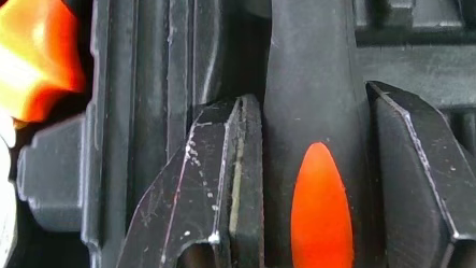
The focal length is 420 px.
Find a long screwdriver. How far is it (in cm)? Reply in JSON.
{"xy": [318, 181], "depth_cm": 7.7}
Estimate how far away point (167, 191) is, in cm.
6.4
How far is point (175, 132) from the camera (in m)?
0.093
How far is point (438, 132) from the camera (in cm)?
7.2
